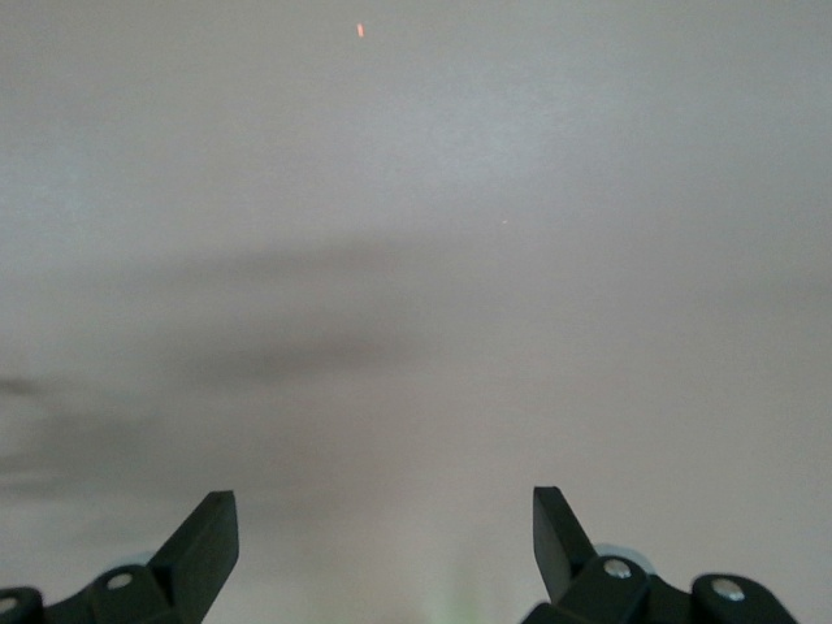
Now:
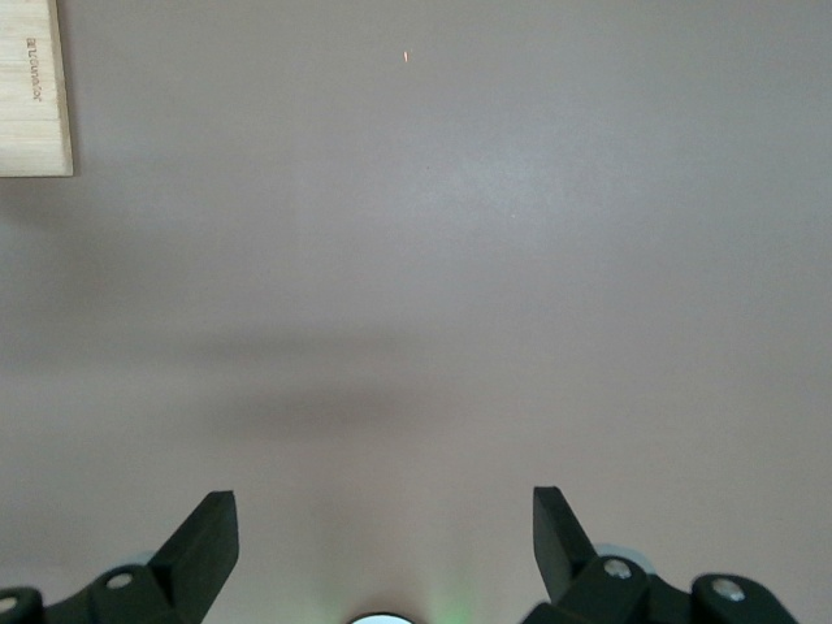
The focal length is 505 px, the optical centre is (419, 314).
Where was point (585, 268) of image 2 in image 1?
[588, 279]
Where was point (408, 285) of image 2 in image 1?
[382, 313]
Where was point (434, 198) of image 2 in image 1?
[405, 208]
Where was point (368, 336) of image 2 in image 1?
[339, 373]
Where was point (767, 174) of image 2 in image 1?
[800, 155]
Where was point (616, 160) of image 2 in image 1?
[622, 149]
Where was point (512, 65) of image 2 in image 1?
[491, 36]
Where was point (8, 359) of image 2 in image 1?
out of view
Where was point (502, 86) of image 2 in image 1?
[479, 64]
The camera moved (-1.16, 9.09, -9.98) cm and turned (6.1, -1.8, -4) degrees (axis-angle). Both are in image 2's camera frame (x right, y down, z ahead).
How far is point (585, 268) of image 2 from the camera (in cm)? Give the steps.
In image 1: (588, 279)
Lens distortion: small
Corrected for the turn = (588, 279) rotated by (-6.1, 1.8, 4) degrees = (606, 345)
Shift in y = 345 - 268 = 77 px
Pixels from centre = 345 - 314 = 31 px
Depth = (focal length * move down - pixels from centre * move ahead) / shift = (505 * 9.09 - 31 * (-9.98)) / 77 = (4590.45 - (-309.38)) / 77 = 4899.83 / 77 = 63.6 cm
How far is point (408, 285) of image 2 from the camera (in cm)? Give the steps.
In image 1: (382, 313)
Lens distortion: small
Corrected for the turn = (382, 313) rotated by (-6.1, 1.8, 4) degrees = (396, 365)
Shift in y = 365 - 285 = 80 px
Pixels from centre = 365 - 314 = 51 px
Depth = (focal length * move down - pixels from centre * move ahead) / shift = (505 * 9.09 - 51 * (-9.98)) / 80 = (4590.45 - (-508.98)) / 80 = 5099.43 / 80 = 63.7 cm
